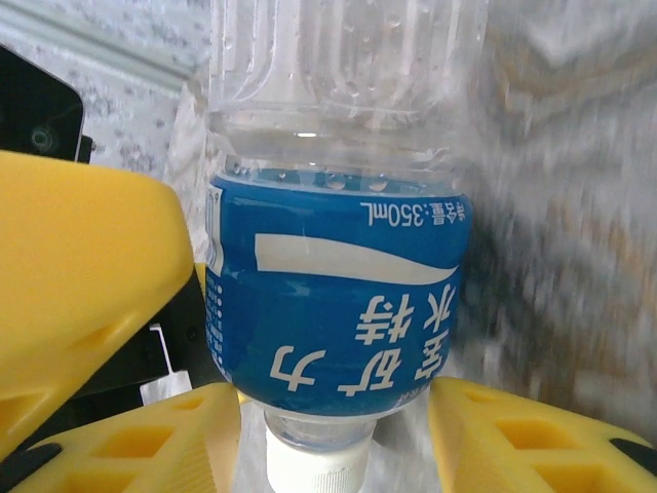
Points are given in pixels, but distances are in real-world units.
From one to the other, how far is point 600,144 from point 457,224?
42mm

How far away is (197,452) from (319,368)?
2.6 cm

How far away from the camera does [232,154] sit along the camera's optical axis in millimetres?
89

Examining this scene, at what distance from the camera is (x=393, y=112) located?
0.284 ft

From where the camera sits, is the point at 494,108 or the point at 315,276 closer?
the point at 315,276

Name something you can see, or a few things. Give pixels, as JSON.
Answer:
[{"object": "clear plastic bottle", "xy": [339, 298]}]

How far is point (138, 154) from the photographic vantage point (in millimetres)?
553

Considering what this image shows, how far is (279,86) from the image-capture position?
8.5 centimetres

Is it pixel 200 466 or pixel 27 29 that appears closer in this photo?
pixel 200 466

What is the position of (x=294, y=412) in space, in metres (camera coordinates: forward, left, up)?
(0.084, 0.008, -0.035)

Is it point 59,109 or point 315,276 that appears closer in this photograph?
point 315,276

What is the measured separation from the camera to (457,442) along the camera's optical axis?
7.5 cm

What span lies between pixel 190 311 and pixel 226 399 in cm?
8.2

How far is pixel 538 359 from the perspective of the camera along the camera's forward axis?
3.69 inches

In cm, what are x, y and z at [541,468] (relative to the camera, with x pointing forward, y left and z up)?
(5.7, -3.0, -3.2)

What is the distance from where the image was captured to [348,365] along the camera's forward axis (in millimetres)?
79

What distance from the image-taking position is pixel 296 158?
0.082 meters
